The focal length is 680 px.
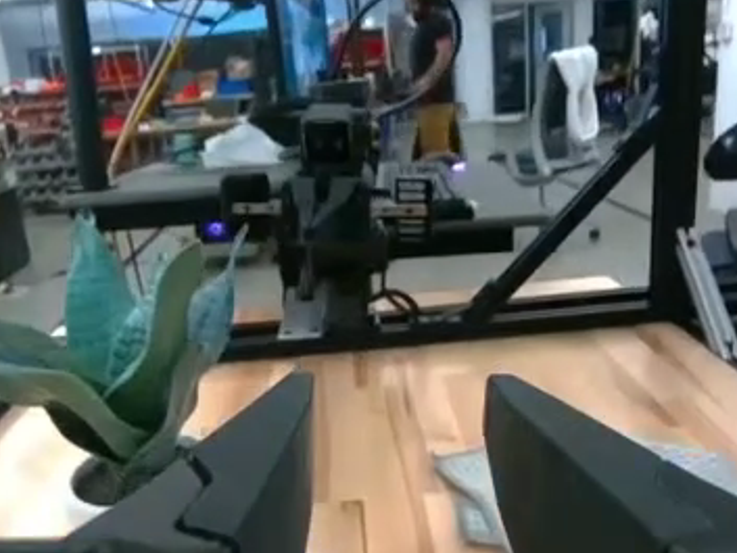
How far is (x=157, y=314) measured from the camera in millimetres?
366

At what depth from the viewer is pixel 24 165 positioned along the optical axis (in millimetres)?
4187

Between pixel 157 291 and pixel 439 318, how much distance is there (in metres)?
0.433

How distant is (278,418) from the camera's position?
0.086 m

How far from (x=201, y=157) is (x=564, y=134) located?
2.766 meters

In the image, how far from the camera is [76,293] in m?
0.404

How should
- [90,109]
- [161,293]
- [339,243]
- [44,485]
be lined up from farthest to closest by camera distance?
[90,109], [339,243], [44,485], [161,293]

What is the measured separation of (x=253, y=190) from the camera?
2.467ft

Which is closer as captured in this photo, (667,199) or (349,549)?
(349,549)

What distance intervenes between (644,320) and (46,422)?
2.050 feet

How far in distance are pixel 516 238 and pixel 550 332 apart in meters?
0.308

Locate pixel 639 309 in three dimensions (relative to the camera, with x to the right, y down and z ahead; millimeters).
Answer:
(299, 37, 761)

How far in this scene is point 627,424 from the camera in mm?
560

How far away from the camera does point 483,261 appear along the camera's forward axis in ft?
3.186

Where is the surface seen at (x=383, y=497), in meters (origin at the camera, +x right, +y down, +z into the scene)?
(0.010, 0.161, 0.490)

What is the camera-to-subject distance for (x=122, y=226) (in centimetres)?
98.0

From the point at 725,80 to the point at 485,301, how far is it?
3.365 meters

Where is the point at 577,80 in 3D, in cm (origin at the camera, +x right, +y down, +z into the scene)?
(106.0, -100.1, 350.5)

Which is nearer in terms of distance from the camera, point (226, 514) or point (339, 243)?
point (226, 514)

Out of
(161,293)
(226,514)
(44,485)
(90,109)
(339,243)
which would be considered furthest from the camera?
(90,109)

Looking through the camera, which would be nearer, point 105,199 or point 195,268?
point 195,268

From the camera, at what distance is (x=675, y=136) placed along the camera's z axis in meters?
0.709

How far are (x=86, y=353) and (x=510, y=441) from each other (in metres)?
0.348
